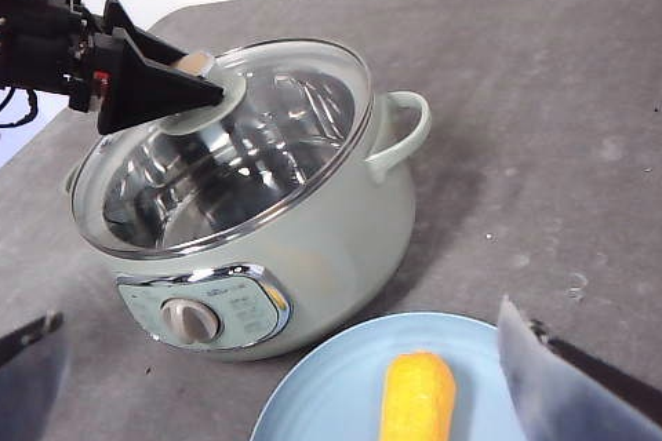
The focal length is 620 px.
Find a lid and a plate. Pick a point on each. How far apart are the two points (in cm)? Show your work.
Lid: pixel (181, 183), depth ≈ 53.7 cm
Plate: pixel (315, 434), depth ≈ 39.9 cm
Gap across the image ≈ 19.9 cm
Depth gap = 53.7 - 39.9 = 13.8 cm
Straight-line distance = √(gap across the image² + depth gap²) = √(19.9² + 13.8²) = 24.2 cm
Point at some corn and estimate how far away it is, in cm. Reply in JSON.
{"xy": [419, 383], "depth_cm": 35.9}
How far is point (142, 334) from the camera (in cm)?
53.5
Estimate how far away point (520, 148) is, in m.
0.523
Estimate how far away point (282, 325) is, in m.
0.408
